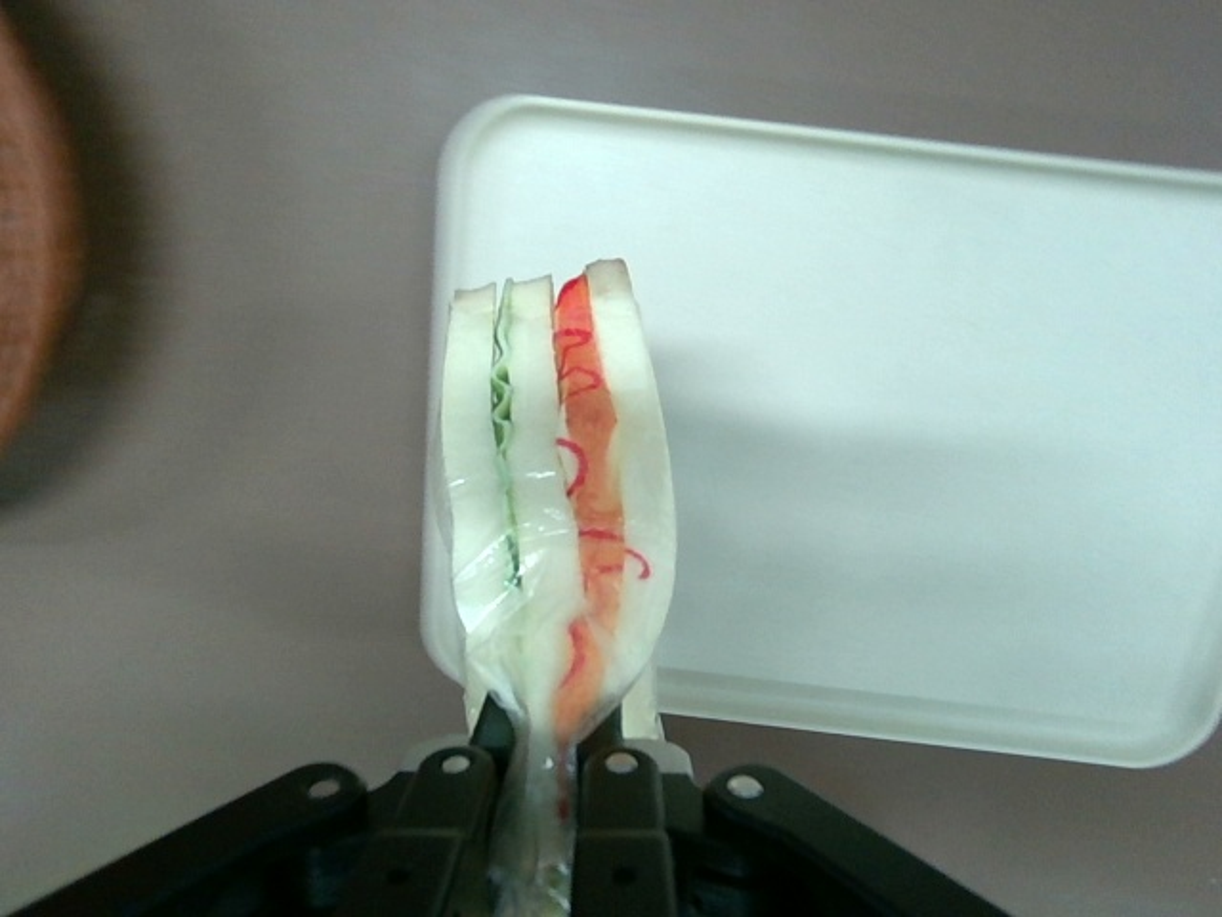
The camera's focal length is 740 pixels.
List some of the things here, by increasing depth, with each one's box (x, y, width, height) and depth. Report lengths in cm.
brown wicker basket: [0, 13, 78, 436]; 26.8 cm
white plastic tray: [433, 97, 789, 669]; 32.7 cm

